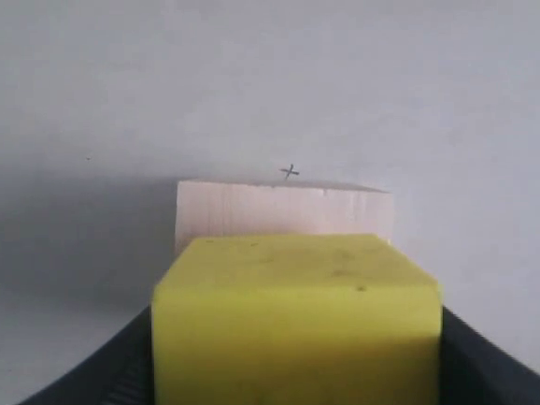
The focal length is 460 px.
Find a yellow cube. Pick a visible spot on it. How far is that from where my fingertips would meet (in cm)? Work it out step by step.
Where the fingertips would meet: pixel (292, 336), depth ≈ 12.0 cm
Yellow cube: pixel (295, 340), depth ≈ 9.0 cm
Forward = object depth − fingertip depth = 9.0 − 12.0 = -3.0 cm
Right of the fingertips ≈ 0.0 cm
Down from the fingertips ≈ -0.8 cm
Straight-line distance = √(forward² + right² + down²) = √((-3.0)² + 0.0² + (-0.8)²) = 3.1 cm
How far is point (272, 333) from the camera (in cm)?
8.9
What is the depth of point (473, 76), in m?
0.241
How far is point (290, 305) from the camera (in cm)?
8.9
